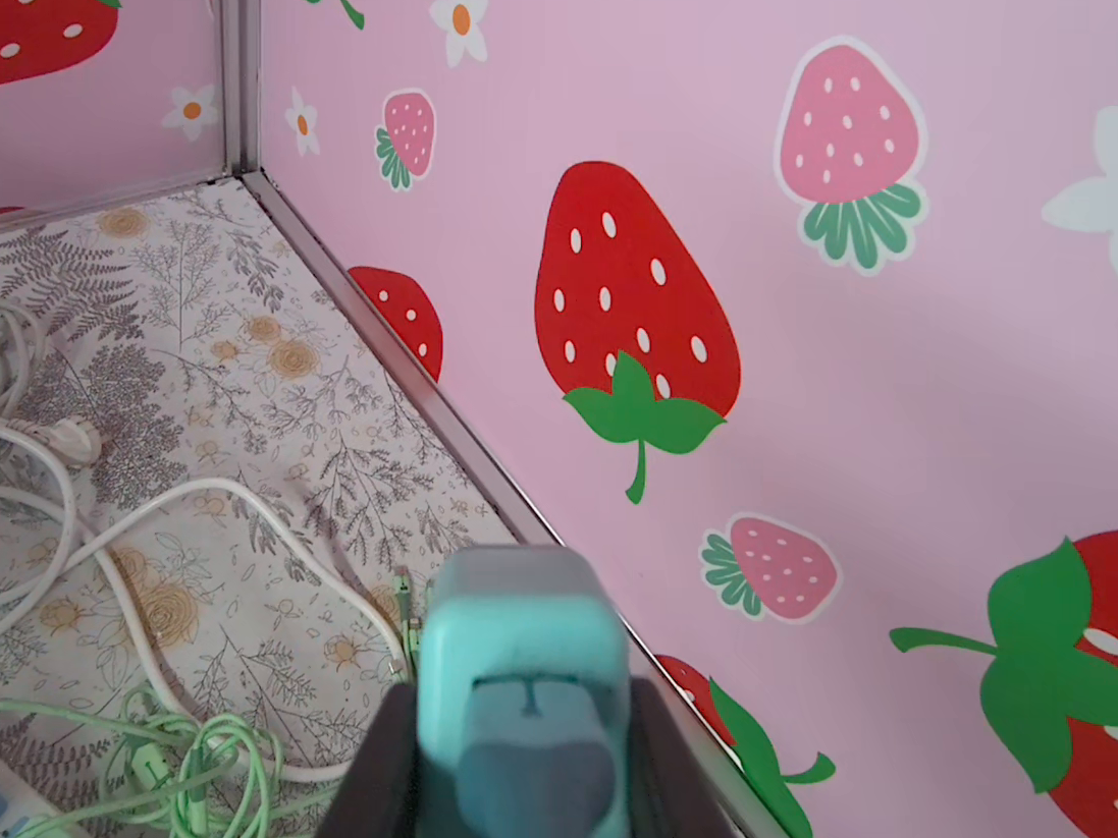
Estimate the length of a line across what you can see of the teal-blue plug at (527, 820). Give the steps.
Real size ≈ 1.5 cm
Edges: (465, 820), (601, 820)
Size in the image = 601 - 465 = 136 px
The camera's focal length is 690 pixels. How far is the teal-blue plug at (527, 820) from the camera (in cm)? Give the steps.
Depth = focal length · real size / size in the image = 690 · 1.5 / 136 = 7.6 cm
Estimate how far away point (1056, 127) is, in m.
0.262
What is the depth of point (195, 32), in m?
0.667
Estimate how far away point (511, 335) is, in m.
0.550
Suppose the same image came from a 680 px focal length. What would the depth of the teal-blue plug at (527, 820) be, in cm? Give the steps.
Depth = focal length · real size / size in the image = 680 · 1.5 / 136 = 7.5 cm
